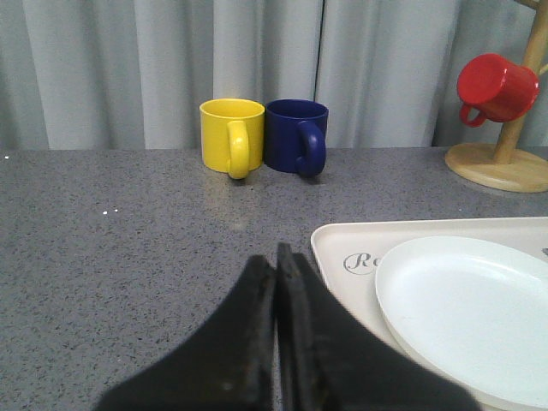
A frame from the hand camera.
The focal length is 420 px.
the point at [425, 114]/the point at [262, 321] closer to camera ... the point at [262, 321]
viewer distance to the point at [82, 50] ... 23in
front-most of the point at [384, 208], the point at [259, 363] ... the point at [259, 363]
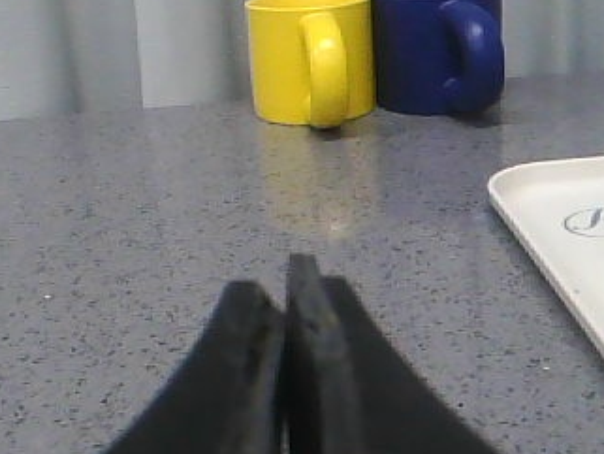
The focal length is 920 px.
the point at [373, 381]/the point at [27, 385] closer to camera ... the point at [373, 381]
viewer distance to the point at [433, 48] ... 24in
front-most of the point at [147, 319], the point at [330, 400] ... the point at [330, 400]
